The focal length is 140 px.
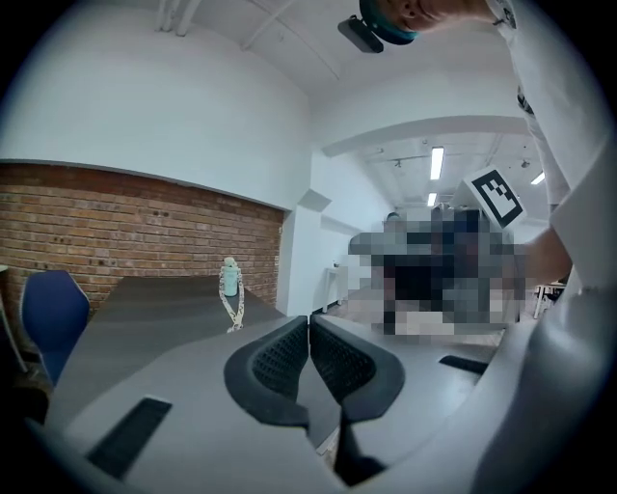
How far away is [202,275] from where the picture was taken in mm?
1117

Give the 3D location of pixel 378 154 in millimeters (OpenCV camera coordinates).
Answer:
(1661, -2111, 2922)

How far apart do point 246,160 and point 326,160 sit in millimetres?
979

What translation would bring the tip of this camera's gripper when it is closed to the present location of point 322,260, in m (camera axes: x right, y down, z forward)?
(0.245, 0.200, 2.321)

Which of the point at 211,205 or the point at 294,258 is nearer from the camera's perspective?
the point at 211,205

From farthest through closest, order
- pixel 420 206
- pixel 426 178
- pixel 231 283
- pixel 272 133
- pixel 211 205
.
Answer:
pixel 420 206 > pixel 426 178 > pixel 272 133 > pixel 211 205 > pixel 231 283

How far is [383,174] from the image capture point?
3.720 metres

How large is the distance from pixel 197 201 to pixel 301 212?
106.5cm

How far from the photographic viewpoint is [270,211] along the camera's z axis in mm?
1609

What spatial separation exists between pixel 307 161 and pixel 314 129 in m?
0.585

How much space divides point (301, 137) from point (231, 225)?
1387 millimetres

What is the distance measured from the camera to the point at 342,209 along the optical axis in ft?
8.549

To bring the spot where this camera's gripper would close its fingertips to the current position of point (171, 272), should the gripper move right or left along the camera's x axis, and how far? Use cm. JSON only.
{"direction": "left", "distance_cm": 109.8}

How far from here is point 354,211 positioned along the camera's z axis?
2965 mm

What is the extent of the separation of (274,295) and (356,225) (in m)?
2.230

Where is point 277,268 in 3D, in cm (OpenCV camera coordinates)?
(-36.9, 29.1, 175.7)

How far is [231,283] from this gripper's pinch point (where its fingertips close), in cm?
88.1

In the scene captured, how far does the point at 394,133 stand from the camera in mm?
1102

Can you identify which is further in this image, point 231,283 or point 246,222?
point 246,222

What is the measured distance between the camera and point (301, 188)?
1.564m

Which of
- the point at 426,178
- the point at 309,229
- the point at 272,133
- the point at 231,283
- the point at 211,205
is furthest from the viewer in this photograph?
the point at 426,178

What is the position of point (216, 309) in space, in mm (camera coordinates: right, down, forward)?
(-467, 331, 649)

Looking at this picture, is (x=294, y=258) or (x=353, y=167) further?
(x=353, y=167)

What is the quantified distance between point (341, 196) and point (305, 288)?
173.6 cm

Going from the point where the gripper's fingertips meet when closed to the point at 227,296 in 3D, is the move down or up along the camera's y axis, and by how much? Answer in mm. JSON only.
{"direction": "down", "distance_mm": 269}

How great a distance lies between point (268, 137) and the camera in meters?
1.297

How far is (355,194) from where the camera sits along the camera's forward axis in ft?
9.712
